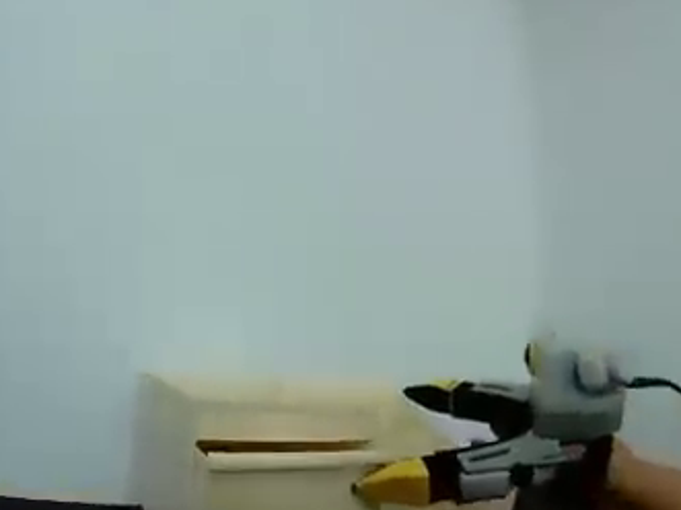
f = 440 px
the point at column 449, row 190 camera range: 68.9 cm
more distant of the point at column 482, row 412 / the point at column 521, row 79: The point at column 521, row 79
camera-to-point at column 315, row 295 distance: 53.0 cm
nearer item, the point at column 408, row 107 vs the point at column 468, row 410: The point at column 468, row 410
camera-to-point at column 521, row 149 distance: 83.2 cm
